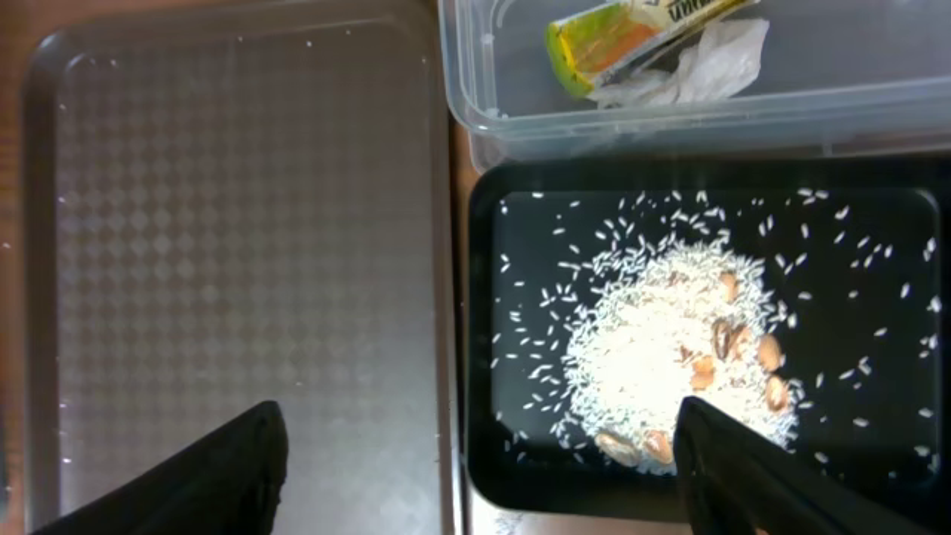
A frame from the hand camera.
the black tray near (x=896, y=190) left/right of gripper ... Right
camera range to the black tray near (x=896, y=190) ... 26.6 cm
